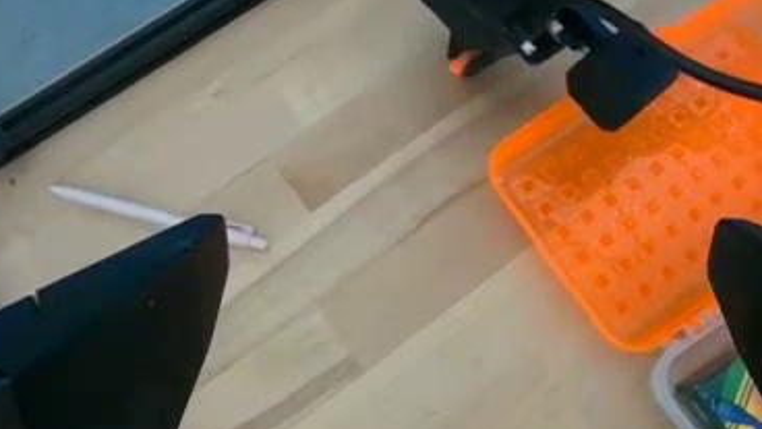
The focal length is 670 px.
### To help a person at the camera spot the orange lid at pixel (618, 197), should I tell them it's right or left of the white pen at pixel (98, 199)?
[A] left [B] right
B

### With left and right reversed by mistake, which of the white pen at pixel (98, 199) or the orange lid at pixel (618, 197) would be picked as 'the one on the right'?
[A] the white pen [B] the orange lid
A

